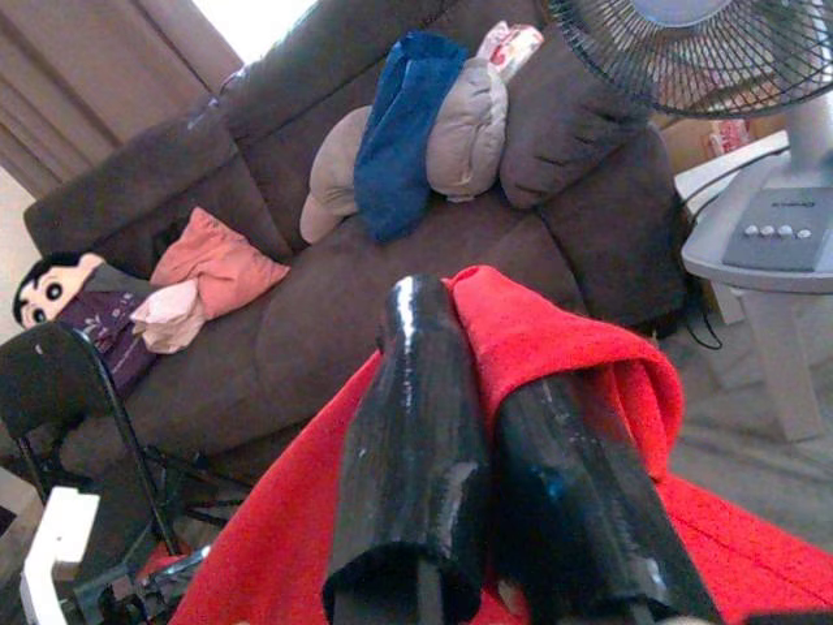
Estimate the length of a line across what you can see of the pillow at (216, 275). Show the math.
True size ~ 19.9 cm
Opposite edges: (201, 299), (243, 236)
Apparent size = sqrt((243 - 201)**2 + (299 - 236)**2) = 76 px
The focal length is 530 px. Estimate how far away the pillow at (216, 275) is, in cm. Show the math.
Depth = focal length * true size / apparent size = 530 * 19.9 / 76 = 138.8 cm
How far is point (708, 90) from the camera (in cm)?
50.0
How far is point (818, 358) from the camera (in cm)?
80.4
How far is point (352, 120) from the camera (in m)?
1.168
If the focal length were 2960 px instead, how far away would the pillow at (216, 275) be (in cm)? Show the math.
Depth = focal length * true size / apparent size = 2960 * 19.9 / 76 = 775.1 cm
